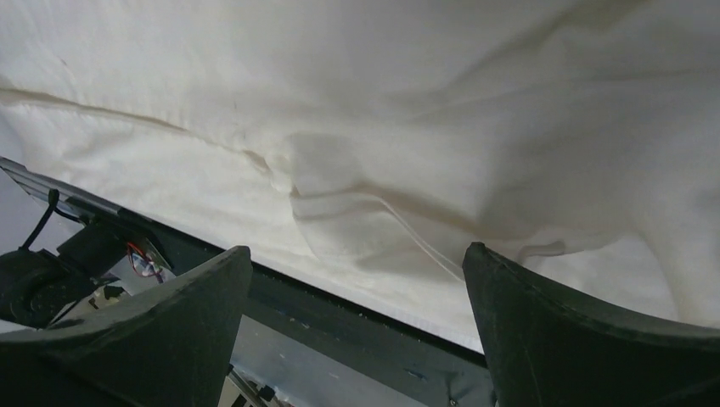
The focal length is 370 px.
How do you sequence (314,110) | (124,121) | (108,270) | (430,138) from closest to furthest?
(430,138) → (314,110) → (124,121) → (108,270)

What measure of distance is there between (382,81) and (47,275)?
19.47 inches

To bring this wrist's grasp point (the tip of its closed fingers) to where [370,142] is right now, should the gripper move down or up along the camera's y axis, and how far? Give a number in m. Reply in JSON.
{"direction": "up", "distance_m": 0.047}

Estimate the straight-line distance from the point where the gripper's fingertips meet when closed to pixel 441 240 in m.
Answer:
0.053

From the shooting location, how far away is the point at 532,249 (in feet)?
0.514

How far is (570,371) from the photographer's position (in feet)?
0.244

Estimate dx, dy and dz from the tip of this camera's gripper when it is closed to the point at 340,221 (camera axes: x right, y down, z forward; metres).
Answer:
(-0.010, -0.009, 0.057)

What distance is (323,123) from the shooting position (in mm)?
173

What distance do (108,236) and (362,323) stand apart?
14.99 inches

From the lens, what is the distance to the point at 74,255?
0.459 m

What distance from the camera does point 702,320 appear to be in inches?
5.44

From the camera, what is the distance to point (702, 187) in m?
0.113

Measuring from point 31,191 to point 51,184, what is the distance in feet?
0.537

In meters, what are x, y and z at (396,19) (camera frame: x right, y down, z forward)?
(0.012, -0.064, 0.125)

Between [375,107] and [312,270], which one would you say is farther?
[312,270]

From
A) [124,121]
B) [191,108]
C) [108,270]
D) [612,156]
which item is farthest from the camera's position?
[108,270]

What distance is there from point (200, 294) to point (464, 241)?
0.393 feet

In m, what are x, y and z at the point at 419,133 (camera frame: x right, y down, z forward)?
(0.024, -0.030, 0.151)

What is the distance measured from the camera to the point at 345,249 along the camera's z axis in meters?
0.220

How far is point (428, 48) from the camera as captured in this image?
0.126 metres

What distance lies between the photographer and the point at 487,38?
11.5 centimetres

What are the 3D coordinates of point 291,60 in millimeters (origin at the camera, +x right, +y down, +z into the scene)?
(-30, -63, 158)

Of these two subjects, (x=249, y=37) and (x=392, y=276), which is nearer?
(x=249, y=37)

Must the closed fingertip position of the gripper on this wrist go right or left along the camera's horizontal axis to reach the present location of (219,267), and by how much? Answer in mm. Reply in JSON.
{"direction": "left", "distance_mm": 43}

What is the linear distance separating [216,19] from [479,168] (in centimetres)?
13.2

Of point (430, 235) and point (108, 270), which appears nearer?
point (430, 235)

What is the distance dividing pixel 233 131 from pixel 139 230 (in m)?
0.317
